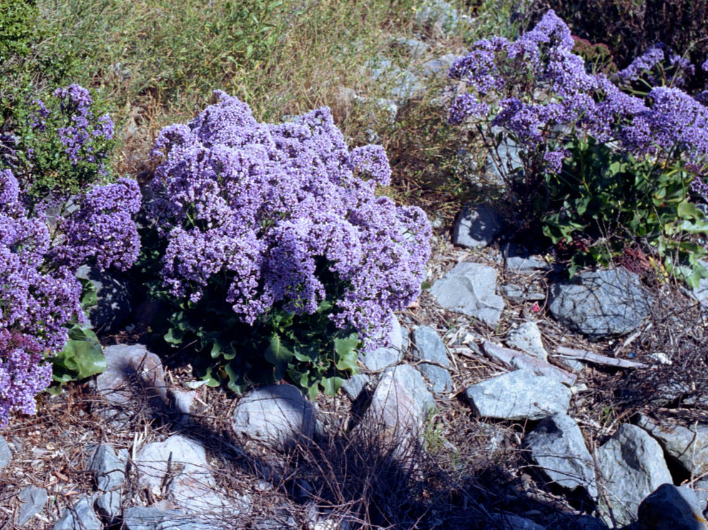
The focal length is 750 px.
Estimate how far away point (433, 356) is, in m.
4.309
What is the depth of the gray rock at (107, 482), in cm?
320.9
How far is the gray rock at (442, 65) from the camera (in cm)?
619.5
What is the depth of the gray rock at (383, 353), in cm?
416.8
